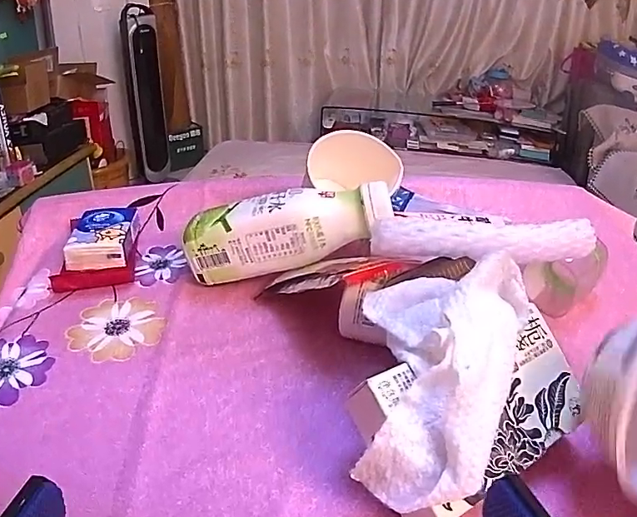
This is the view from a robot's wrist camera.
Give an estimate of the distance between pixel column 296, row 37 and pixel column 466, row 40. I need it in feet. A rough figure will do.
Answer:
3 feet
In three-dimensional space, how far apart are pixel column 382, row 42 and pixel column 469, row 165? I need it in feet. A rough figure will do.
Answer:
3 feet
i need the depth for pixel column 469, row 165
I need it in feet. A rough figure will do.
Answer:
8 feet
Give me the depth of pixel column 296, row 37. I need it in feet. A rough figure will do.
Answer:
9 feet
